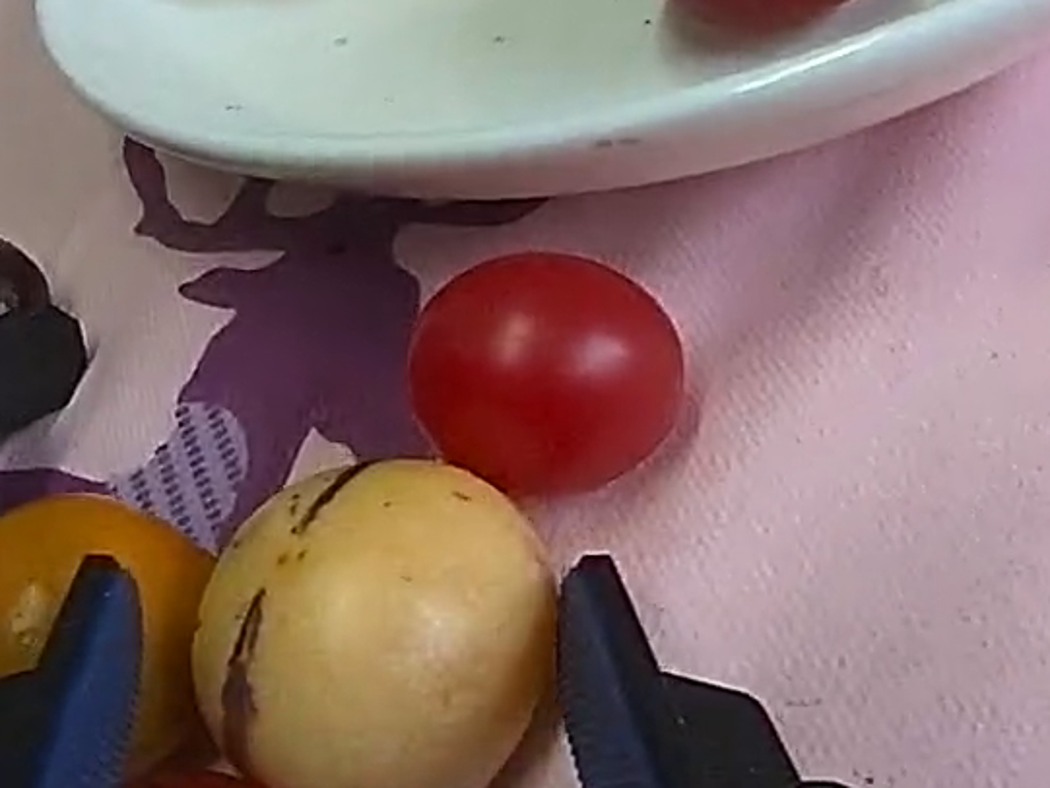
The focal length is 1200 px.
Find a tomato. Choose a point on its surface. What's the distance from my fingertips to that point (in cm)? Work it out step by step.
Where the fingertips would meet: pixel (362, 617), depth ≈ 12.9 cm
Tomato: pixel (544, 369), depth ≈ 12.7 cm
Forward = object depth − fingertip depth = 12.7 − 12.9 = -0.2 cm
Right of the fingertips ≈ 1.9 cm
Down from the fingertips ≈ -2.8 cm
Straight-line distance = √(forward² + right² + down²) = √((-0.2)² + 1.9² + (-2.8)²) = 3.4 cm
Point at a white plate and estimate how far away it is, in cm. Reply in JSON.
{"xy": [492, 45], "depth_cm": 18.7}
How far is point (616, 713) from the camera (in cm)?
9.4
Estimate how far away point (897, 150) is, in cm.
14.5
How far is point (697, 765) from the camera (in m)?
0.084
